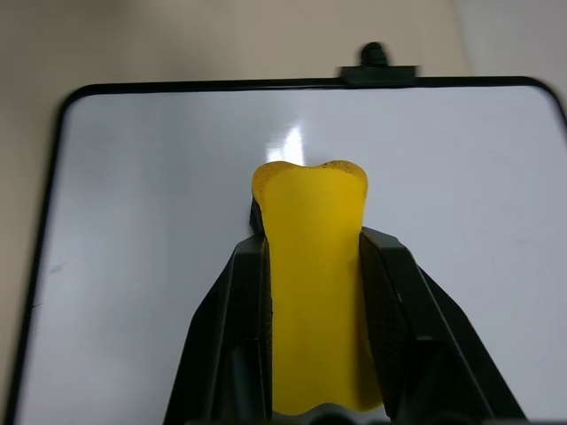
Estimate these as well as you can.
**Estimate the camera's range to the eraser at [312, 266].**
Roughly 9 cm from the viewpoint.

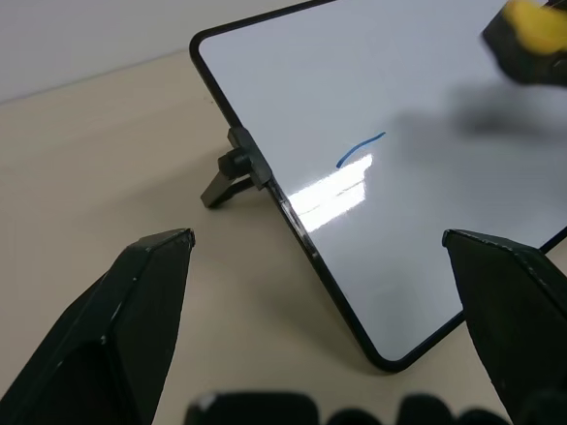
**Estimate the camera's range to the small black knob at [233, 172].**
Roughly 18 cm from the viewpoint.

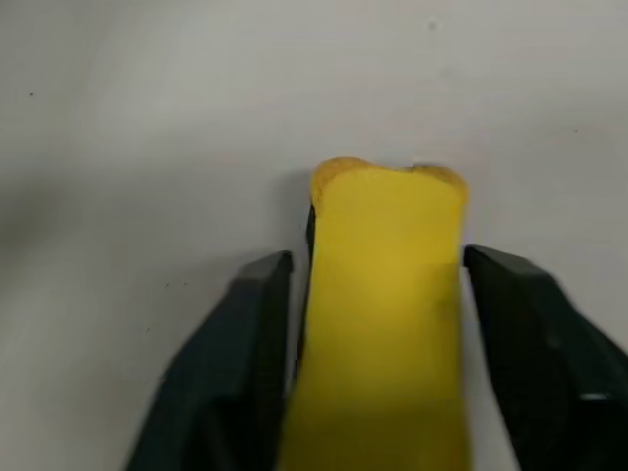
**Estimate the camera's range to the eraser at [384, 335].**
Roughly 9 cm from the viewpoint.

